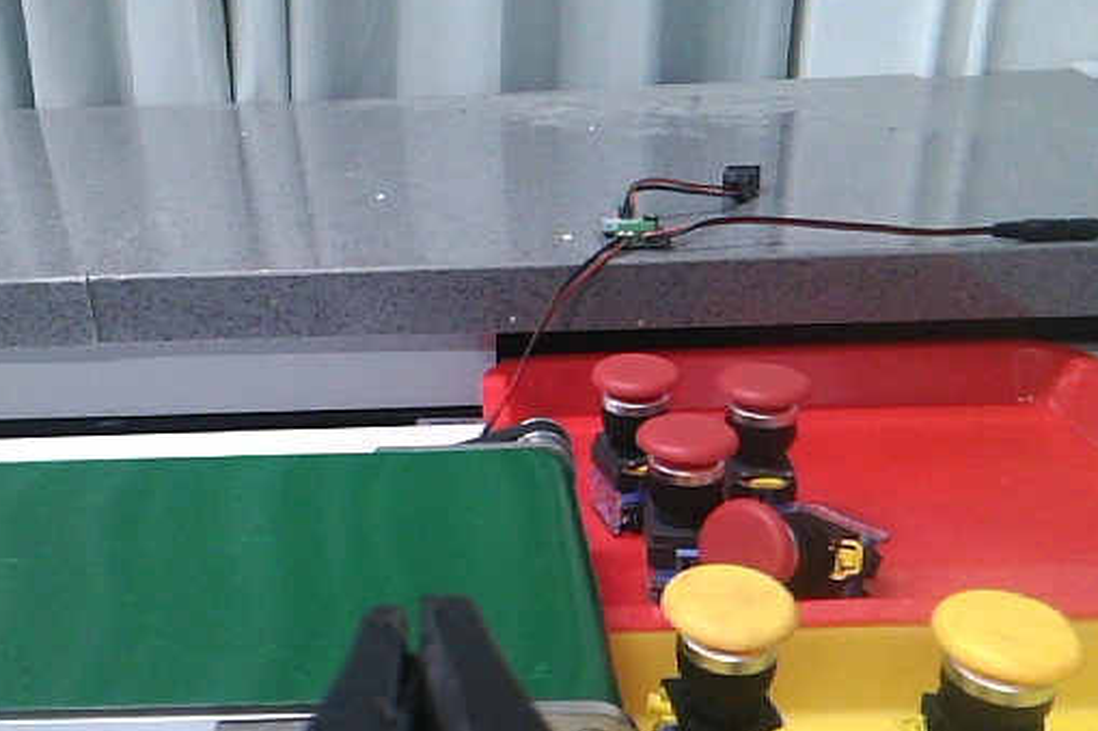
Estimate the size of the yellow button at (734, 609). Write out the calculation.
Actual size ~ 3.7 cm
Opposite edges: (665, 586), (791, 629)
Size in the image = sqrt((791 - 665)**2 + (629 - 586)**2) = 133 px
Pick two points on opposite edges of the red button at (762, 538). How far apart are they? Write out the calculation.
Actual size ~ 3.4 cm
Opposite edges: (704, 524), (798, 548)
Size in the image = sqrt((798 - 704)**2 + (548 - 524)**2) = 97 px
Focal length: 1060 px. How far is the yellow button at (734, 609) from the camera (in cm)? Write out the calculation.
Depth = focal length * actual size / size in the image = 1060 * 3.7 / 133 = 29.5 cm
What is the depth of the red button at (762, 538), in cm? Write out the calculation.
Depth = focal length * actual size / size in the image = 1060 * 3.4 / 97 = 37.2 cm
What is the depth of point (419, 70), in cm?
116.3
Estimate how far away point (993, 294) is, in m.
0.558
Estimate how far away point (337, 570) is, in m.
0.353
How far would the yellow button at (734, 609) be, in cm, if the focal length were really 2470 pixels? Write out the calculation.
Depth = focal length * actual size / size in the image = 2470 * 3.7 / 133 = 68.7 cm
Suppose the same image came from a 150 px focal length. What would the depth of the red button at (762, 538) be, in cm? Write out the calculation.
Depth = focal length * actual size / size in the image = 150 * 3.4 / 97 = 5.3 cm
